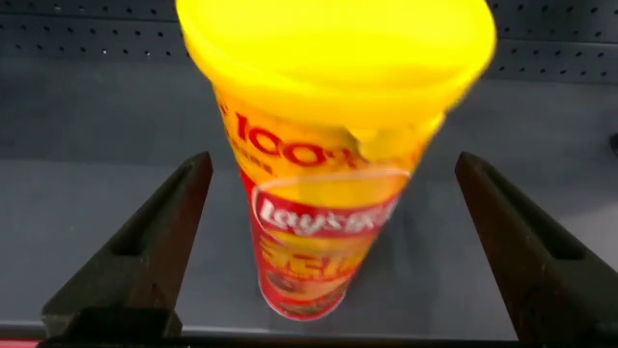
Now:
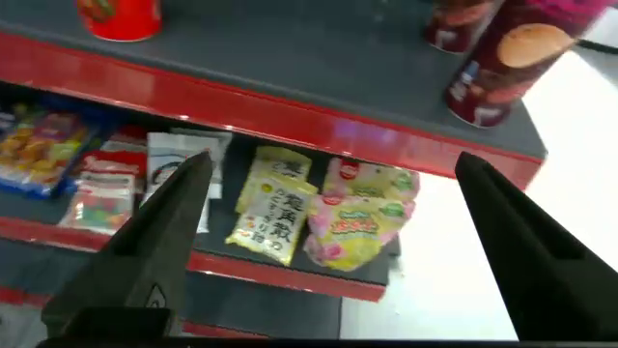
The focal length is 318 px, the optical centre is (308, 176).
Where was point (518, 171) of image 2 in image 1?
out of view
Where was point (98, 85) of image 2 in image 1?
out of view
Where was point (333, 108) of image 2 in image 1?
out of view
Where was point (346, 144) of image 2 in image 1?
out of view
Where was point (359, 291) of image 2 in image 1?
out of view
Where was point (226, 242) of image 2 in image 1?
out of view
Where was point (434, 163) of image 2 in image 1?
out of view
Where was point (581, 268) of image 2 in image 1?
on the gripper
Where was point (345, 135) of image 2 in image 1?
out of view
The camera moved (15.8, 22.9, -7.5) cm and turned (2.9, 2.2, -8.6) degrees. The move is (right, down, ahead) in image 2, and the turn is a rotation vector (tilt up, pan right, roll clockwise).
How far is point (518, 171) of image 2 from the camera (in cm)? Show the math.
In image 1: out of view, so can't triangulate
Estimated depth ≈ 30.0 cm
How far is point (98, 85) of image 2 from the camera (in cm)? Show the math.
In image 1: out of view, so can't triangulate
Estimated depth ≈ 27.1 cm
